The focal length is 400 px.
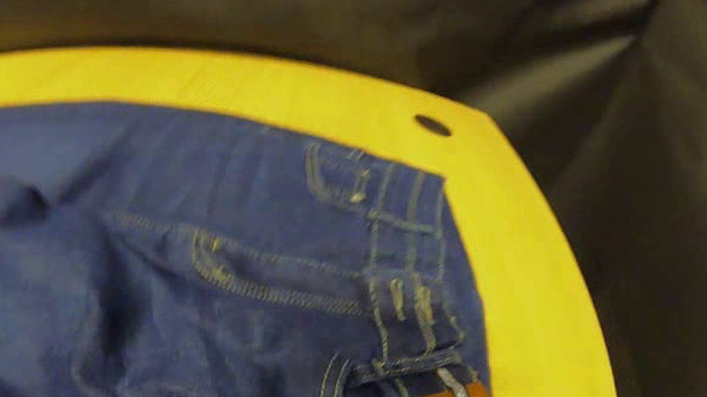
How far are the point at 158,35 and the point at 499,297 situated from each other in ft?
1.89

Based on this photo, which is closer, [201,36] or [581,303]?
[581,303]

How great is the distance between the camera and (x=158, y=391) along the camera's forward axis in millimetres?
132

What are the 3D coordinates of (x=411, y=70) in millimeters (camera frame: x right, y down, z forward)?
(99, -232, 579)

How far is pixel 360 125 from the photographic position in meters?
0.43

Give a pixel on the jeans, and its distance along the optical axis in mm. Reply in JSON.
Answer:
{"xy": [71, 329], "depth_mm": 136}

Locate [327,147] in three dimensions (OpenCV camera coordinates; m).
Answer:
(-0.022, -0.053, 0.350)

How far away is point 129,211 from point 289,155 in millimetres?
144

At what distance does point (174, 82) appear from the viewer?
410mm

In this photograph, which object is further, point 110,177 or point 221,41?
point 221,41

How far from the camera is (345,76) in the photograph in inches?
21.72

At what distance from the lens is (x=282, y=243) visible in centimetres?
23.4

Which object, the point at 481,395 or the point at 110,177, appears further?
the point at 110,177

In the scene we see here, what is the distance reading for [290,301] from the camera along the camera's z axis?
7.92 inches

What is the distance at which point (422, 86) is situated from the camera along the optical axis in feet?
1.97

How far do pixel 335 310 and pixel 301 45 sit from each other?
0.47 m

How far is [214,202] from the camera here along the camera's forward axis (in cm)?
24.4

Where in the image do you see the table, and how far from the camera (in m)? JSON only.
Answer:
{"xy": [554, 329], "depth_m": 0.291}

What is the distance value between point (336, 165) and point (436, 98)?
34.9cm
